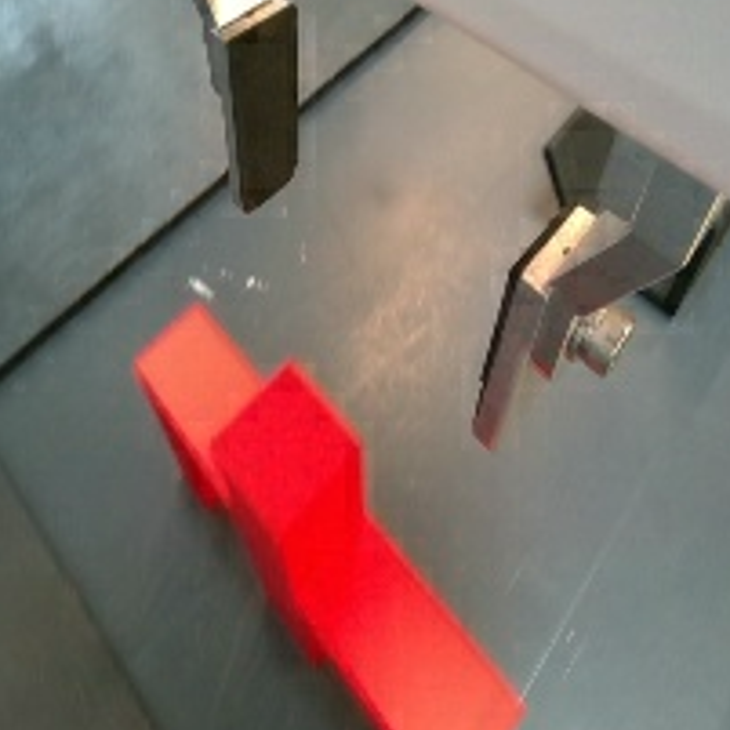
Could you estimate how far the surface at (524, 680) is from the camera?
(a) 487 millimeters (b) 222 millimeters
b
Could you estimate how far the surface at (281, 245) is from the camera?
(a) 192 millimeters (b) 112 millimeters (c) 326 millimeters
c
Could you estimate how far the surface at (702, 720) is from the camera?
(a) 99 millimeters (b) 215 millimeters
b
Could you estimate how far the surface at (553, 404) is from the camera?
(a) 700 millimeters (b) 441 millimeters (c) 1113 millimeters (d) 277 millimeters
d
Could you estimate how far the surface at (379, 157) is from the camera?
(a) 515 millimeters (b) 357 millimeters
b
